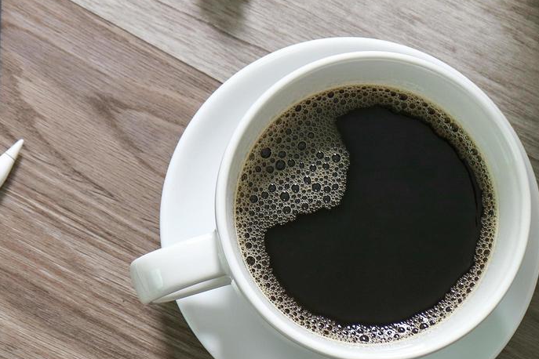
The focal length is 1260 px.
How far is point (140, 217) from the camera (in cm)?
47.6
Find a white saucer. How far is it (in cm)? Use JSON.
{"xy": [264, 342], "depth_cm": 45.6}
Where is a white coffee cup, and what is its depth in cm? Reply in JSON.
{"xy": [293, 89], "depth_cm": 42.3}
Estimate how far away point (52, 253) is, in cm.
47.4
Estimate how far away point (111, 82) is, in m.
0.483
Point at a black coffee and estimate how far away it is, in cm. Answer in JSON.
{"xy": [366, 214], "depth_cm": 44.6}
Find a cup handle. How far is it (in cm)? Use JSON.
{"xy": [179, 270], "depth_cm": 41.2}
